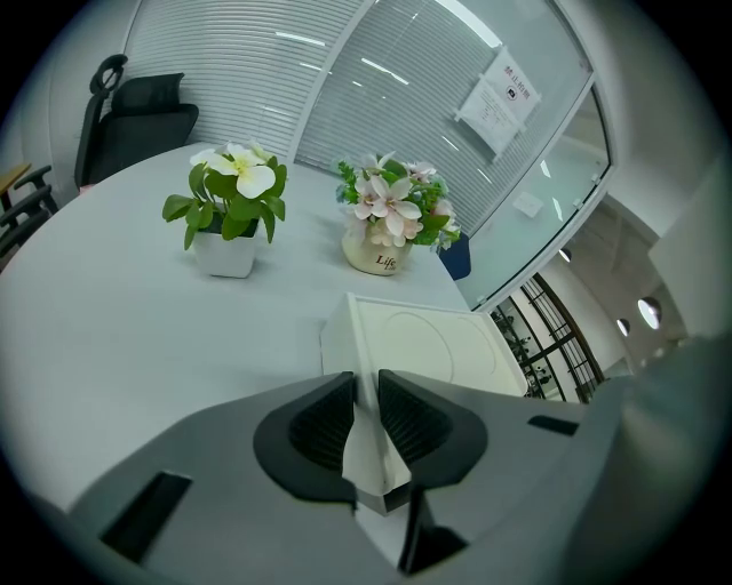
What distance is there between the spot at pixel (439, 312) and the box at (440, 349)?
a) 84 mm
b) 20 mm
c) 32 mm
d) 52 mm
d
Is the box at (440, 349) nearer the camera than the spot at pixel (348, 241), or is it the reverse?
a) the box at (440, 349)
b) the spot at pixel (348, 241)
a
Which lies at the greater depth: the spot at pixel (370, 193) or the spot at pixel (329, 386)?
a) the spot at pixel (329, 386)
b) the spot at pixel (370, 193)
b
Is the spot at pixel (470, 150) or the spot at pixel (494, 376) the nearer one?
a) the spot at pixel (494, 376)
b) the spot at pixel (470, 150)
a
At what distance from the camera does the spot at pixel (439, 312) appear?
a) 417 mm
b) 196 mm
b
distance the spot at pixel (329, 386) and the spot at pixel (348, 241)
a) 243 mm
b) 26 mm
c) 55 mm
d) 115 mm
a
